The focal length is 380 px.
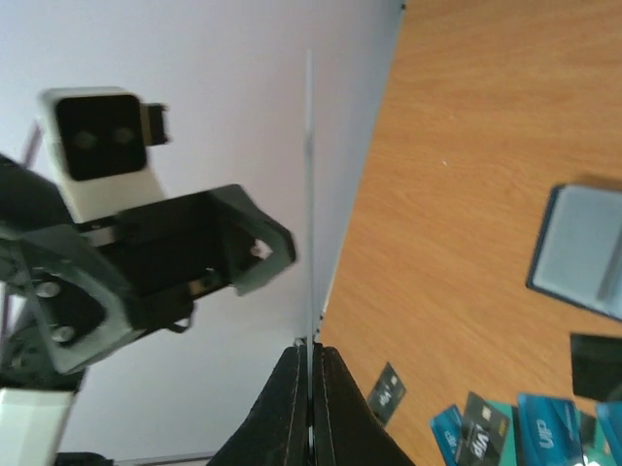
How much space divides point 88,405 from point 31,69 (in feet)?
1.88

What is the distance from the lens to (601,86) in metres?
0.34

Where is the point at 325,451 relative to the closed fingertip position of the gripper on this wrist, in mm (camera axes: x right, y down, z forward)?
(2, -2, -41)

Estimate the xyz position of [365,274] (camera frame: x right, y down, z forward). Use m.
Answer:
(0.096, 0.074, 0.640)

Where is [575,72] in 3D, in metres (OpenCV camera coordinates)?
(0.258, -0.152, 0.364)

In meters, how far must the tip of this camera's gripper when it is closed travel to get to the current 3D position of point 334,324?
0.63

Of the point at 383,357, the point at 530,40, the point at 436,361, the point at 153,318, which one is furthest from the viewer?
the point at 383,357

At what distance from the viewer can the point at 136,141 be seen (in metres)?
0.20

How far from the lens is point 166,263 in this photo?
215mm

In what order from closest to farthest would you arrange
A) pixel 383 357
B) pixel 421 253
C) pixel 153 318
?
pixel 153 318 < pixel 421 253 < pixel 383 357

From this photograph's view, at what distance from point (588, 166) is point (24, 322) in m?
0.47

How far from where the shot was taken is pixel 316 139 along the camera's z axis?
28.15 inches

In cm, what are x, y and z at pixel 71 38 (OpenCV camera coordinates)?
(-33.3, -27.0, 53.2)

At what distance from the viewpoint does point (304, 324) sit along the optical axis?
83.2cm

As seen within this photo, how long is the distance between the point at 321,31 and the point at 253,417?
27.99 inches

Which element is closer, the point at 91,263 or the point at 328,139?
the point at 91,263

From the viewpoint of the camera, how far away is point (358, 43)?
27.23 inches

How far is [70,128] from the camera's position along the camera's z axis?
0.583ft

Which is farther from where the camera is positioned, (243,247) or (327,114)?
(327,114)

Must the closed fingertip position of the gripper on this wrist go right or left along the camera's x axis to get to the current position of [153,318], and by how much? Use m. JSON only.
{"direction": "left", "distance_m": 0.083}

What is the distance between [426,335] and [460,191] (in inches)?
7.46

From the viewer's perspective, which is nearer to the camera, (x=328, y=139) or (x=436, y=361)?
(x=436, y=361)

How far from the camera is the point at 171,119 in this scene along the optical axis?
2.015 feet

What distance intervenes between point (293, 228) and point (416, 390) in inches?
14.75

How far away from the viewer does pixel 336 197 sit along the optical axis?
0.77 metres

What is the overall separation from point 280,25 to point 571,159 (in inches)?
19.32

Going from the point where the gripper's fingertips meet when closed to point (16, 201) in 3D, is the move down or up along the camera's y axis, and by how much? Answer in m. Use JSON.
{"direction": "up", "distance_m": 0.051}
